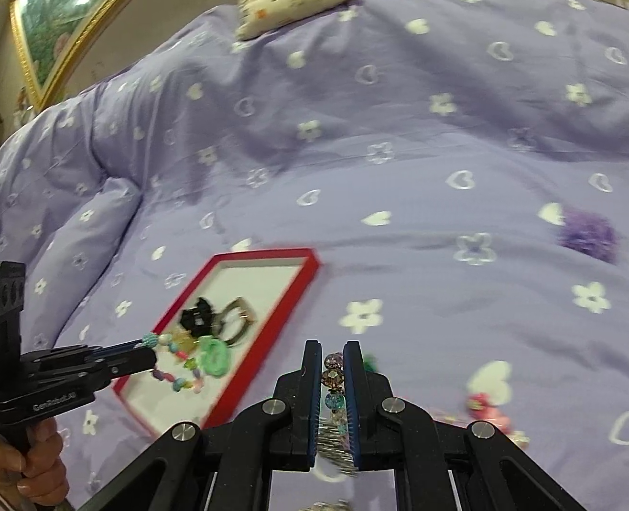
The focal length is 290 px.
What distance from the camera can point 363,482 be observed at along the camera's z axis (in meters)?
0.165

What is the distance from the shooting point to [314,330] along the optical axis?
1.000ft

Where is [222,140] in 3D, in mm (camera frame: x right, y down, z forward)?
(-197, -245, 571)

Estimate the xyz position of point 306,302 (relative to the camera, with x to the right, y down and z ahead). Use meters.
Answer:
(-0.010, 0.055, 0.342)

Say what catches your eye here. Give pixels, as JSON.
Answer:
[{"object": "crystal bead bracelet", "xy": [333, 378]}]

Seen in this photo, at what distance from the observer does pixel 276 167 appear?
1.824 feet

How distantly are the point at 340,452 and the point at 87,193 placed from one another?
107.8 cm

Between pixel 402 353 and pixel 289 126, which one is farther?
pixel 289 126

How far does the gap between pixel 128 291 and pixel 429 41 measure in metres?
0.748

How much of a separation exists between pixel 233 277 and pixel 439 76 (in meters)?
0.474

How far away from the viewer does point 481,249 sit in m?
0.287

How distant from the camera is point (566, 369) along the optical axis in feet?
0.525

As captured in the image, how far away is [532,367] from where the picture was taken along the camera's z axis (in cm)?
17.9

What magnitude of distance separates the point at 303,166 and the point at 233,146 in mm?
164

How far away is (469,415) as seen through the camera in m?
0.177

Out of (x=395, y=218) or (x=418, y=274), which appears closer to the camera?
(x=418, y=274)

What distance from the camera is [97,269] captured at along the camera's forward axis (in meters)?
0.648

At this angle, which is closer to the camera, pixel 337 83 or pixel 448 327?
pixel 448 327
